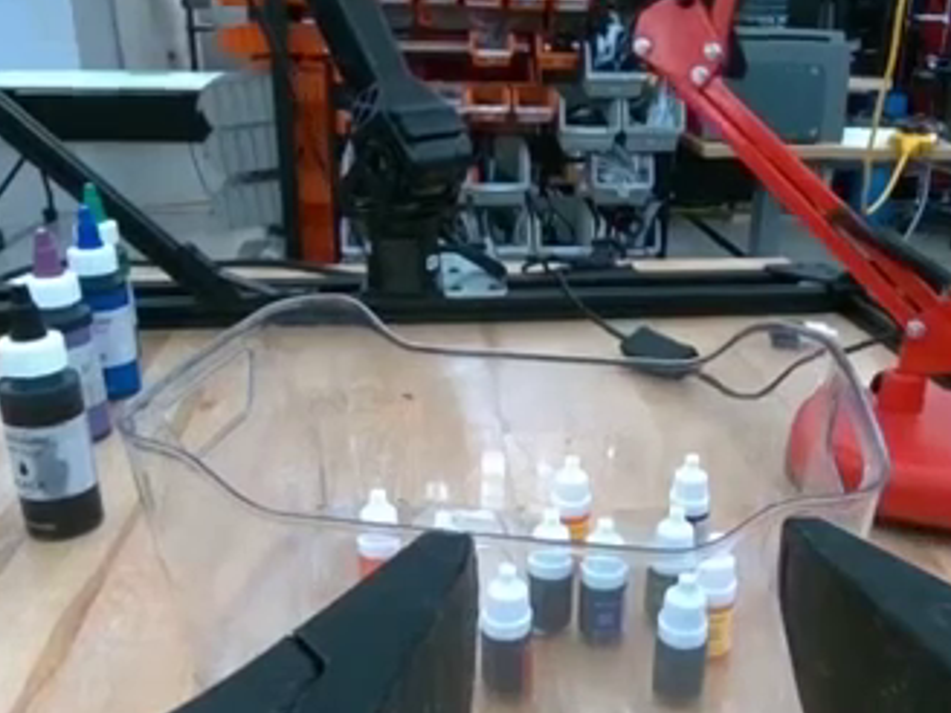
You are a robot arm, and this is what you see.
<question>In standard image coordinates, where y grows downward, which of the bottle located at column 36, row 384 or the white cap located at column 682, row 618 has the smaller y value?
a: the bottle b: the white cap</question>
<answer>a</answer>
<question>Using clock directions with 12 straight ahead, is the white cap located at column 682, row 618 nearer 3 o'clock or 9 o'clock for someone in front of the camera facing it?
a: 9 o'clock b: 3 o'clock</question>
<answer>a</answer>
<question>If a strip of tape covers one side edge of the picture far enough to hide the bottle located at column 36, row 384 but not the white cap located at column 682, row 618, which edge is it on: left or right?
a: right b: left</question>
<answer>b</answer>
